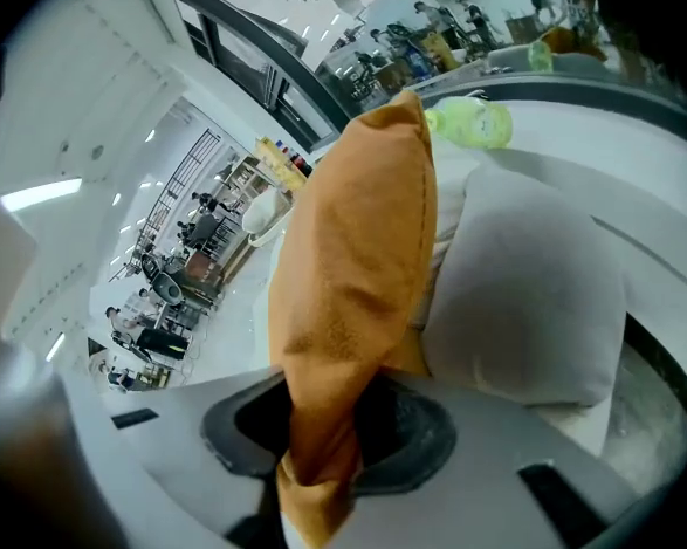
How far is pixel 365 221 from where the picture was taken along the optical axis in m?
0.076

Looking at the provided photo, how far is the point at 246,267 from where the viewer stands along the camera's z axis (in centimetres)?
232.4

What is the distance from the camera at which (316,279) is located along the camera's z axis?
0.075 meters

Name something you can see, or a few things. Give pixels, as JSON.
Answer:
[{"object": "pale grey seat lobe", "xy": [521, 286]}]

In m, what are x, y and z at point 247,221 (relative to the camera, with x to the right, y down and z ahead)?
(-0.428, -0.237, 0.712)

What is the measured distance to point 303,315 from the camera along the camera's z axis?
7.5 centimetres

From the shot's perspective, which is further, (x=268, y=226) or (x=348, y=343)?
(x=268, y=226)

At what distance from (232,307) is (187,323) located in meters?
2.178

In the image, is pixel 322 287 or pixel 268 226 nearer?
pixel 322 287

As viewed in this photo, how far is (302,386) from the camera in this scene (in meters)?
0.069

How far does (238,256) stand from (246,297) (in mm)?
1187

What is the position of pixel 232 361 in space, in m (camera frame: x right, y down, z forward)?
(-0.929, 0.735, 1.248)

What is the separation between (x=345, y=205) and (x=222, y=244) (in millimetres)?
3999

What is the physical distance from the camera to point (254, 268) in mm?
2051

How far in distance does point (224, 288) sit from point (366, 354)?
10.120 ft

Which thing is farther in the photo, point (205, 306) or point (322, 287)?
point (205, 306)

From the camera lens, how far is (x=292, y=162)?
61.5 centimetres

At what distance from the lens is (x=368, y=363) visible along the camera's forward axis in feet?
0.227
